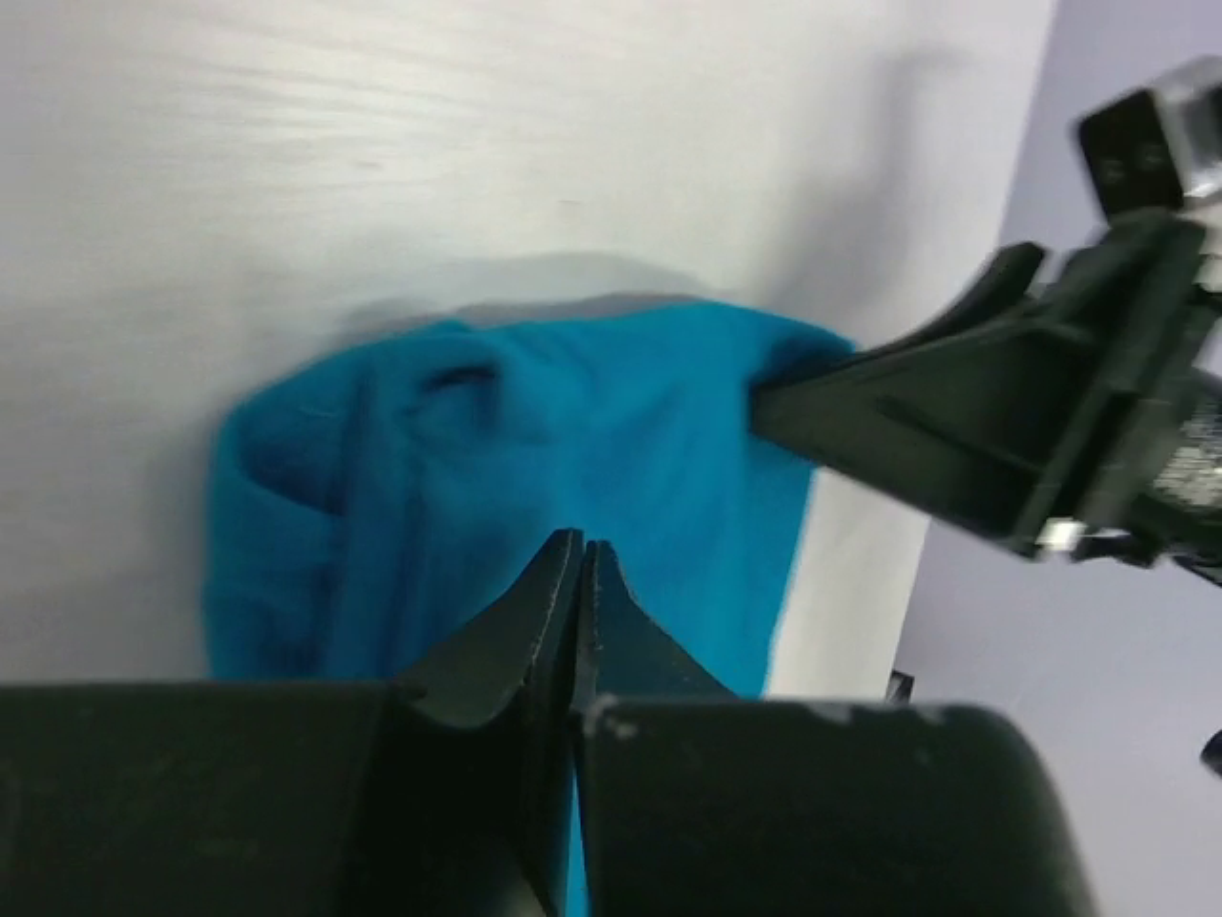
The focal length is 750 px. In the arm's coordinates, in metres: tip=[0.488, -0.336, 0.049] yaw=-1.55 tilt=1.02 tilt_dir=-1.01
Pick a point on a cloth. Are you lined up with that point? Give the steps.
Cloth: at (392, 482)
Where the gripper would land if lowered vertically: (521, 526)
Gap right in the image ≈ -0.028 m
Gap up in the image ≈ 0.020 m
Image right, in the arm's axes = (cos(yaw), sin(yaw)) = (cos(-1.55), sin(-1.55)) = (0.021, -1.000)
Image up, in the arm's axes = (-sin(yaw), cos(yaw)) = (1.000, 0.021)
Move = gap right * image right + gap up * image up = -0.028 * (0.021, -1.000) + 0.020 * (1.000, 0.021) = (0.019, 0.028) m
New position = tip + move = (0.488, -0.336) + (0.019, 0.028) = (0.507, -0.308) m
Distance to move = sqrt(0.019^2 + 0.028^2) = 0.034 m
Lined up (within 0.02 m)? 0.034 >= 0.02, so no
